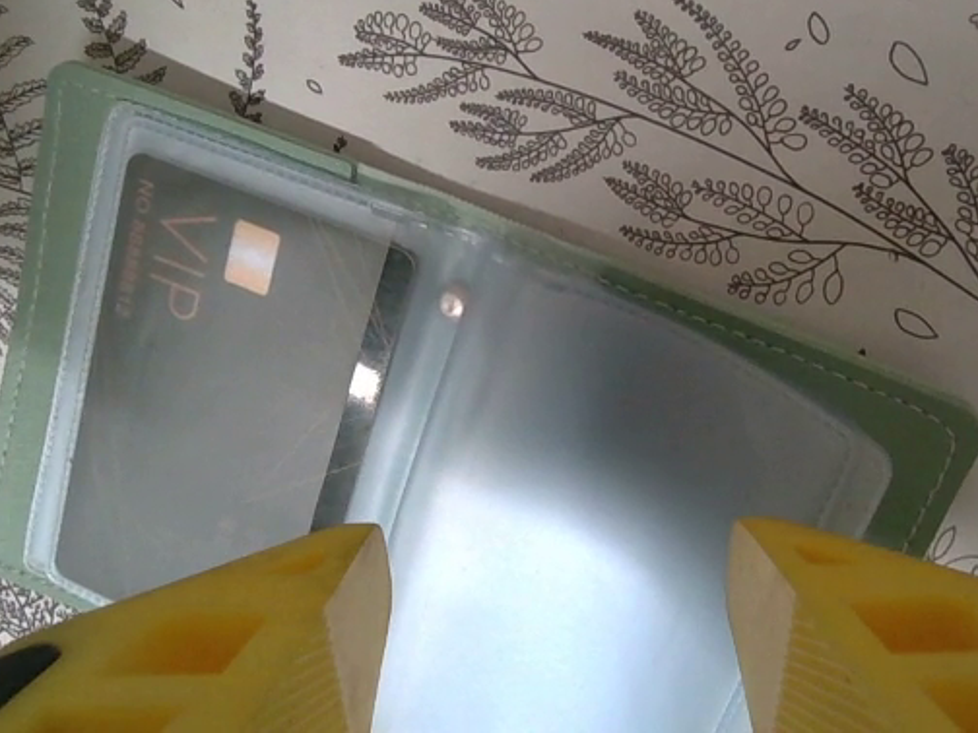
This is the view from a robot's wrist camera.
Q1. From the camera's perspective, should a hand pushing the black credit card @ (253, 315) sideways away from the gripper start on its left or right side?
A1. right

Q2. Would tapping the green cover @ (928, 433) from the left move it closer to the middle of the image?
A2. no

